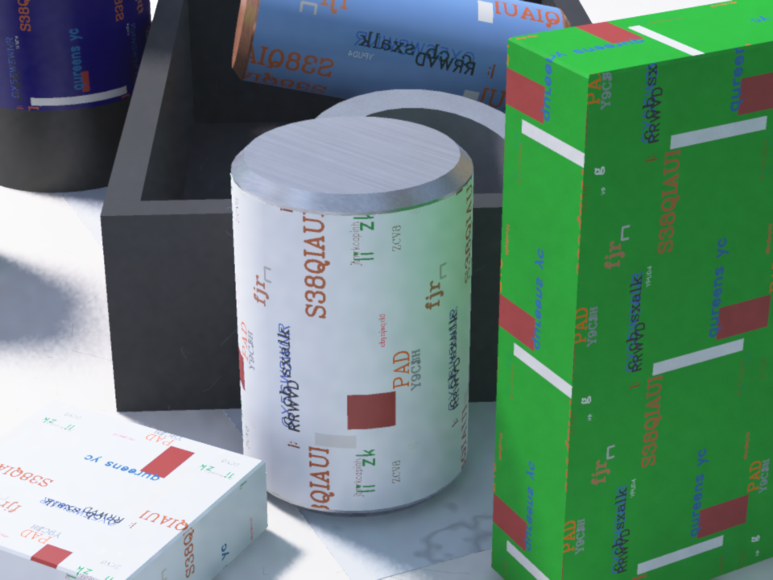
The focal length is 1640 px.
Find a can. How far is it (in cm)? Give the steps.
Position in the image: (354, 311)
Edge pixels: (352, 116), (352, 516)
Apparent size = 516 - 116 = 400 px
True size ≈ 12.7 cm
Depth = focal length · true size / apparent size = 1640 · 12.7 / 400 = 52.1 cm
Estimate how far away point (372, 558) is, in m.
0.499
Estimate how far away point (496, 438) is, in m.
0.474
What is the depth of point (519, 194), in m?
0.433
